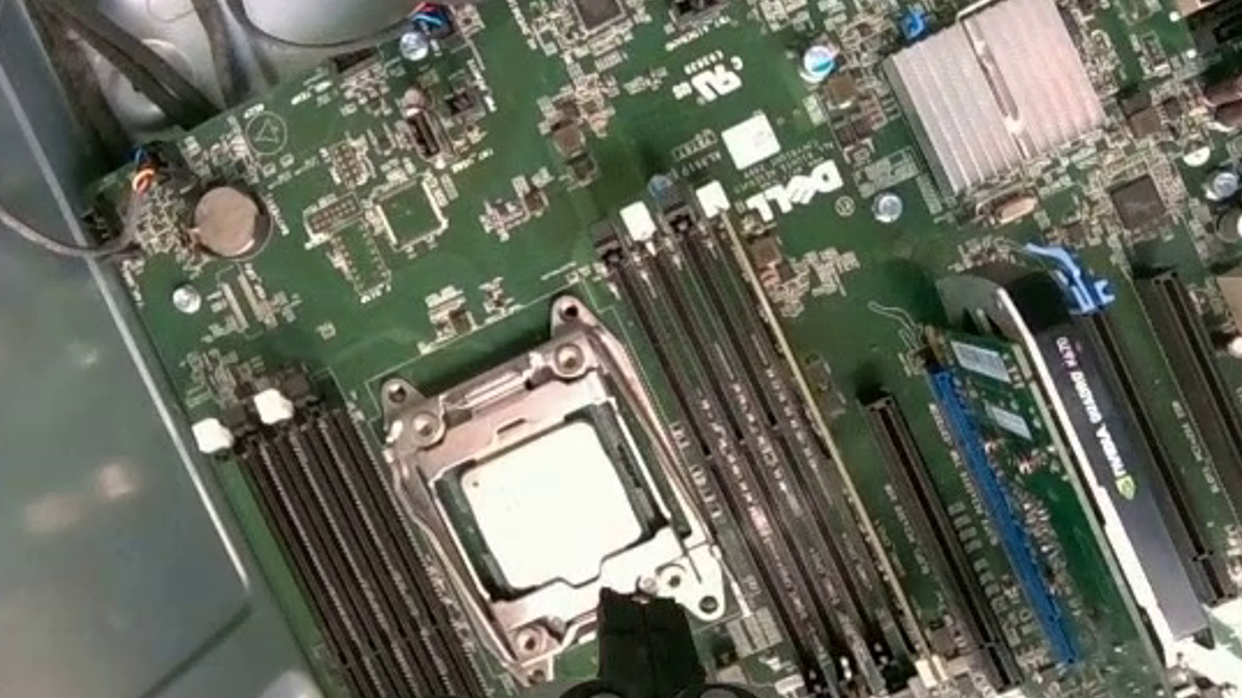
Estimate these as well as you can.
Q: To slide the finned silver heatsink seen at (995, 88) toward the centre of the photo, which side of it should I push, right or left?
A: right
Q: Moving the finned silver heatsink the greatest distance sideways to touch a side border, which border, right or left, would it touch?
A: left
